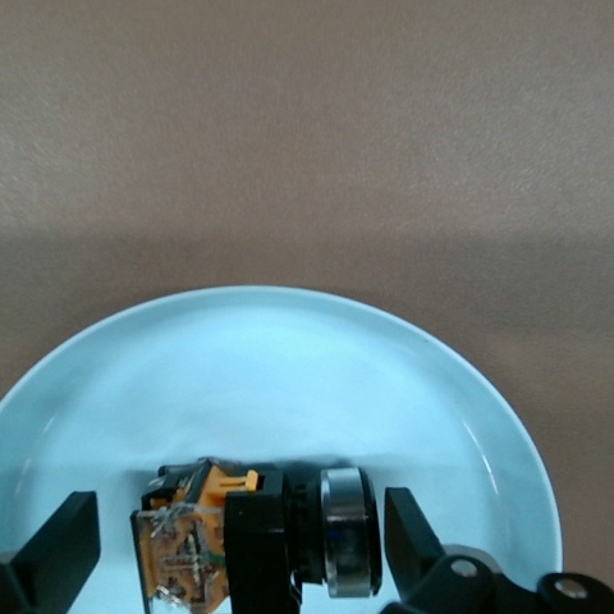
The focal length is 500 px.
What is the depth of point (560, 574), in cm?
10.0
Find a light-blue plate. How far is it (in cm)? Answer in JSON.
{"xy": [246, 371], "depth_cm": 15.3}
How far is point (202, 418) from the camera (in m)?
0.16
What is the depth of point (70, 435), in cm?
15.6
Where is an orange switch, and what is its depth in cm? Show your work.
Pixel: (260, 549)
Opposite edges: (135, 539), (378, 530)
Span in the image = √((378 − 135)² + (539 − 530)²) = 243 px
Real span ≈ 6.8 cm
Distance from the camera = focal length × real span ÷ span in the image = 500 × 6.8 ÷ 243 = 14.0 cm
